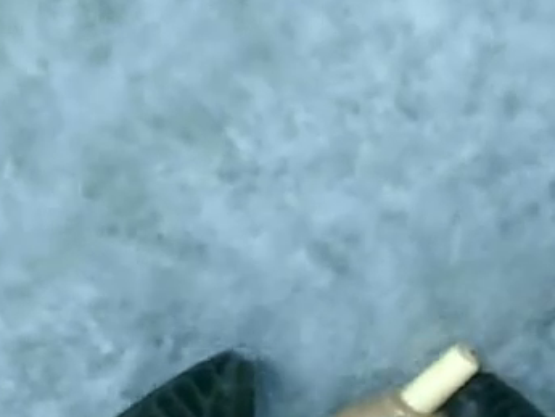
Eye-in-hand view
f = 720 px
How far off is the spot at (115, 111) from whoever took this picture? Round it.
10 cm

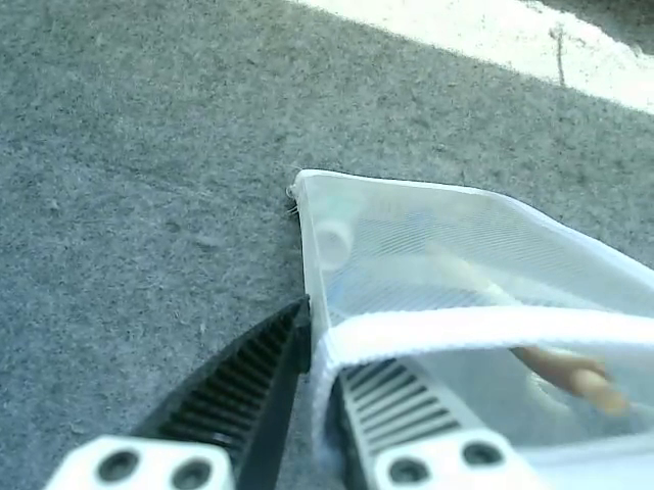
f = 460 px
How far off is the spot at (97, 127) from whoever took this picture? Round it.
29 cm

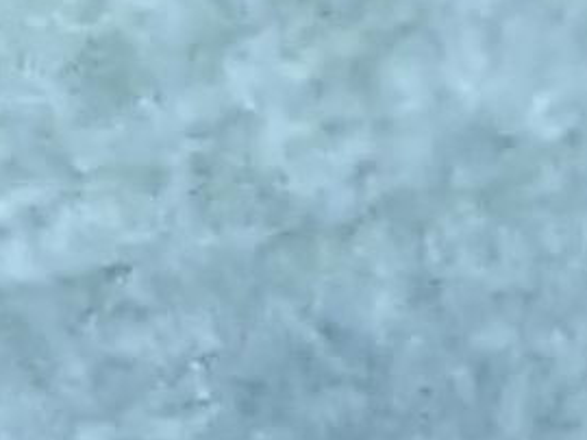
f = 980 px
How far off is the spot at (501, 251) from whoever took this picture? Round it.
14 cm

